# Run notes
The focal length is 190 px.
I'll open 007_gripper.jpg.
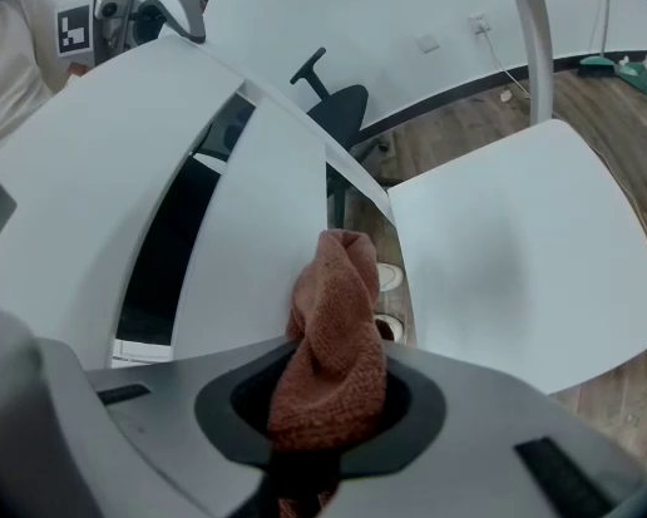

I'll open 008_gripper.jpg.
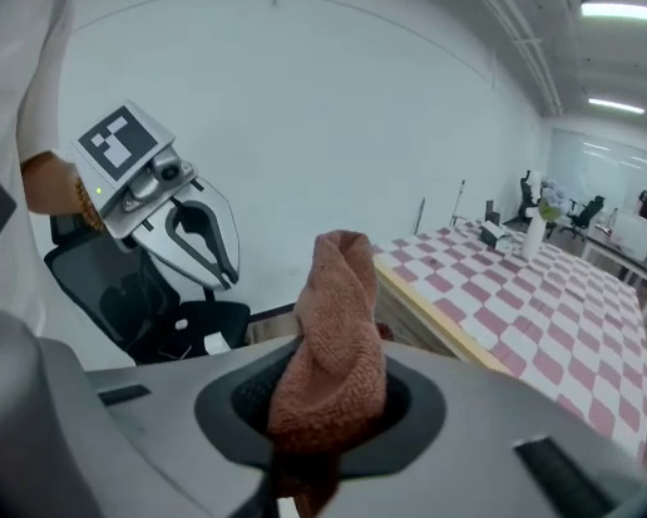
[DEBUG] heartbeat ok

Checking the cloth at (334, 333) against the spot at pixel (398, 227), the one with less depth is the cloth at (334, 333).
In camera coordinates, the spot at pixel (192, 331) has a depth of 746 mm.
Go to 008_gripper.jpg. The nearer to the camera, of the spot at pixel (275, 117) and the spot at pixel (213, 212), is the spot at pixel (213, 212).
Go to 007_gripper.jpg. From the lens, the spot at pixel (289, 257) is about 145 mm away.
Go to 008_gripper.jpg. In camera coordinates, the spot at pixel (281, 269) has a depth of 1248 mm.
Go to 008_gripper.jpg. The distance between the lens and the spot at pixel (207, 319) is 812 mm.
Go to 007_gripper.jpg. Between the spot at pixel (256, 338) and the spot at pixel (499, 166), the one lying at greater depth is the spot at pixel (499, 166).
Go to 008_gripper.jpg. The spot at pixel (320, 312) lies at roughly 94 mm from the camera.
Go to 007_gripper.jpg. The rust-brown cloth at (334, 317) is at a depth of 95 mm.
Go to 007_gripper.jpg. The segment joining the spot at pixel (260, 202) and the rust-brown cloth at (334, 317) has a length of 102 mm.
